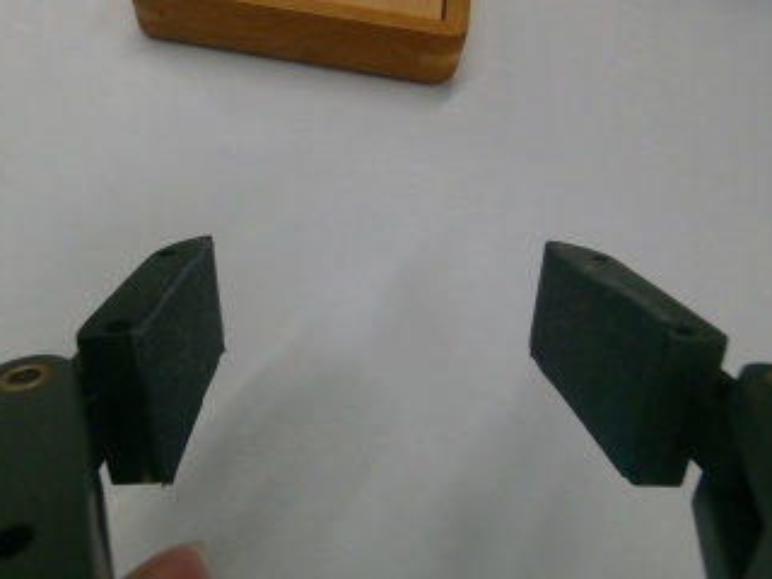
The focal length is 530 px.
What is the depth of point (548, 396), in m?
0.14
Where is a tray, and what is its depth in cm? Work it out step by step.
Pixel: (314, 37)
Opposite edges: (179, 42), (464, 42)
Span in pixels = 464 - 179 = 285 px
Actual span: about 10.4 cm
Distance from the camera = focal length * actual span / span in pixels = 530 * 10.4 / 285 = 19.3 cm
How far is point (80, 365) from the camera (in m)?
0.07
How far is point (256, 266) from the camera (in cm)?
14.8
